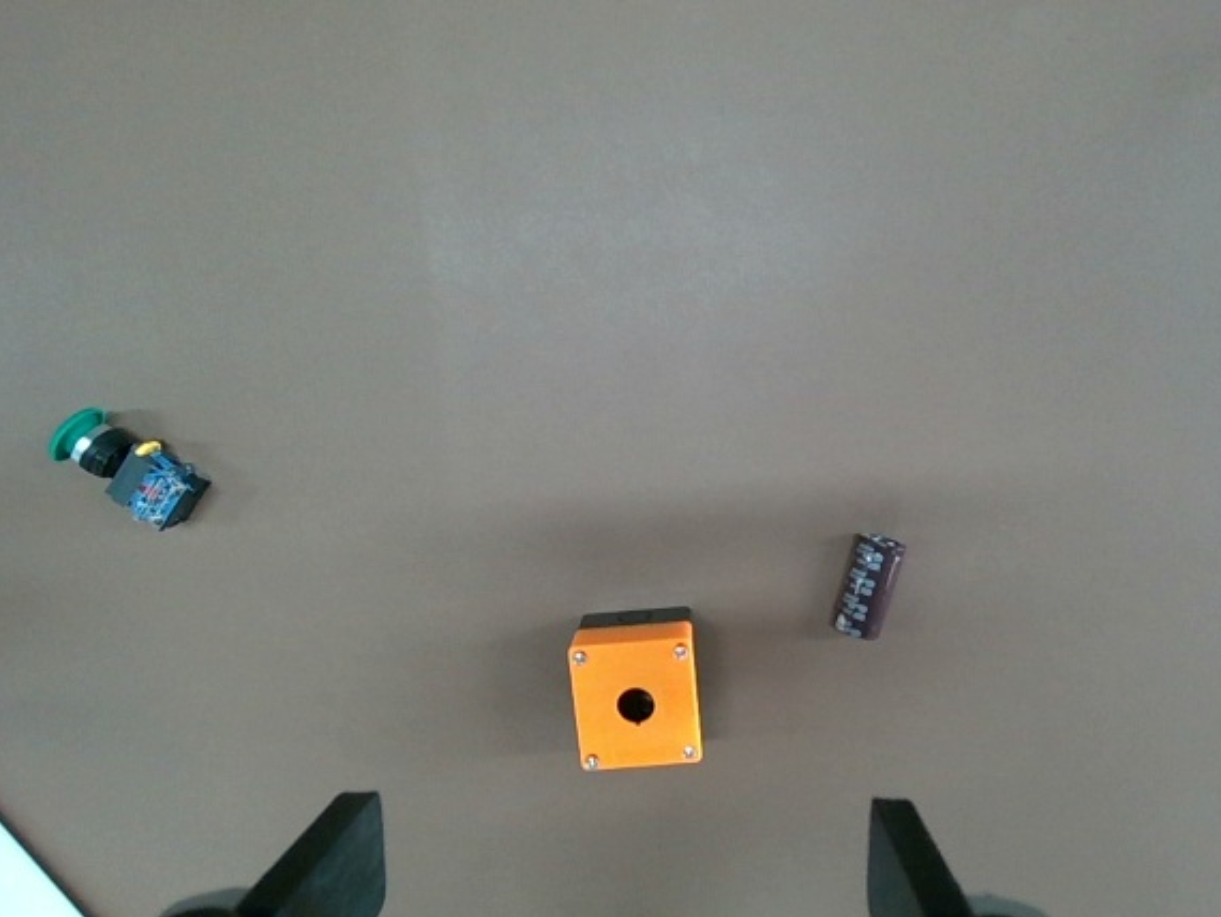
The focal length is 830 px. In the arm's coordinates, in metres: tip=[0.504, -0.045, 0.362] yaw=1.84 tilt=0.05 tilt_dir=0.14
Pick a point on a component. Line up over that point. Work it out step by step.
Component: pixel (632, 673)
Spot straight below the gripper: (669, 517)
Error right in the picture ≈ -0.022 m
Error up in the picture ≈ -0.082 m
Picture right, in the arm's axes = (cos(yaw), sin(yaw)) = (cos(1.84), sin(1.84)) = (-0.266, 0.964)
Picture up, in the arm's axes = (-sin(yaw), cos(yaw)) = (-0.964, -0.266)
Move = error right × picture right + error up × picture up = -0.022 × (-0.266, 0.964) + (-0.082) × (-0.964, -0.266) = (0.085, 0.001) m
Target = tip + move = (0.504, -0.045) + (0.085, 0.001) = (0.589, -0.044) m
Distance to move = √(0.085² + 0.001²) = 0.085 m
Already lined up (within 0.02 m)? 0.085 ≥ 0.02, so no
